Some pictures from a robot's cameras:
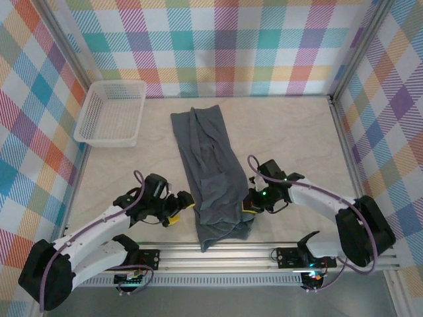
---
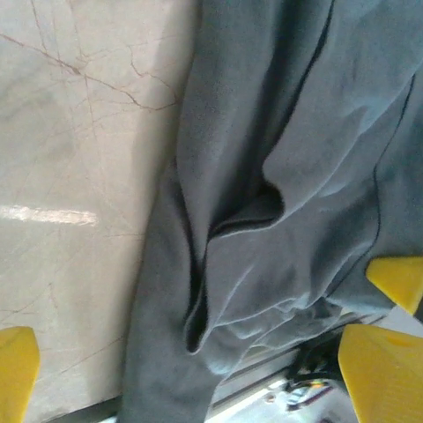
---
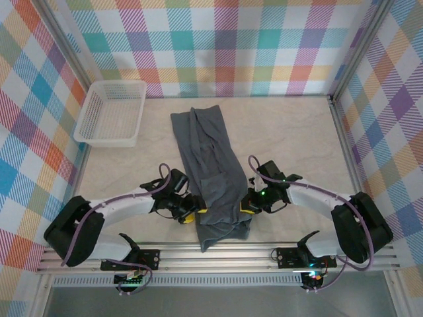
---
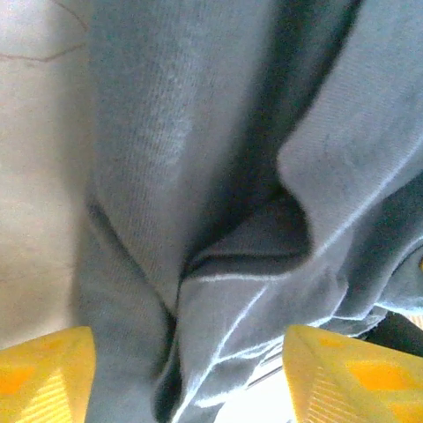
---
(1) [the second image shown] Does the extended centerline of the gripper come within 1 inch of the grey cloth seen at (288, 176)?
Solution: No
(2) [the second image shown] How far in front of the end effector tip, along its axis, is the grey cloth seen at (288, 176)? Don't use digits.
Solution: Three inches
